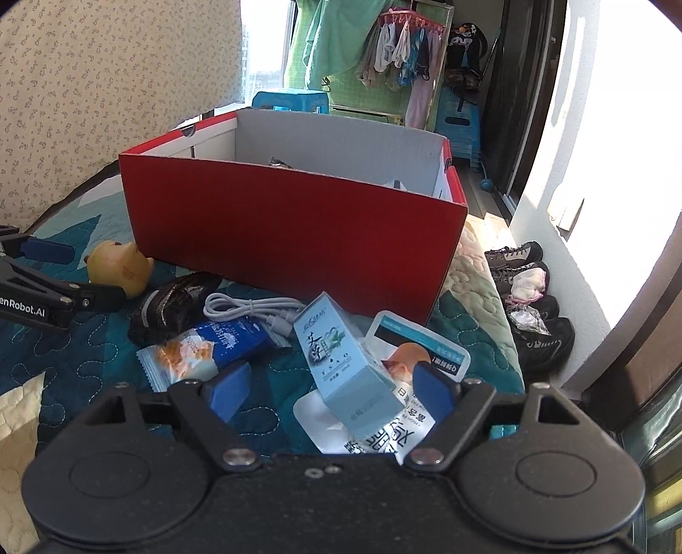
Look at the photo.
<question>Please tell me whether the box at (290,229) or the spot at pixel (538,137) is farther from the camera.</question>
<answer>The spot at pixel (538,137).</answer>
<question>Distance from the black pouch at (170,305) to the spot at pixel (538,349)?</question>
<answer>64.7 cm.</answer>
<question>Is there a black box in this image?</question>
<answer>No.</answer>
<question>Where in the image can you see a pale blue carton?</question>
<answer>(345,366)</answer>
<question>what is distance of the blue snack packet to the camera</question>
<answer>19.0 cm.</answer>
